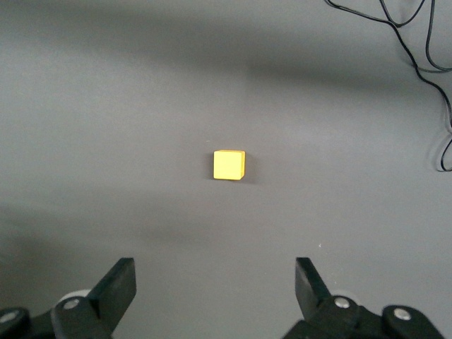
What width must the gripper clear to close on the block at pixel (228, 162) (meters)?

0.056 meters

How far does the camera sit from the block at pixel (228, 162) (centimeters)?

49.1 centimeters

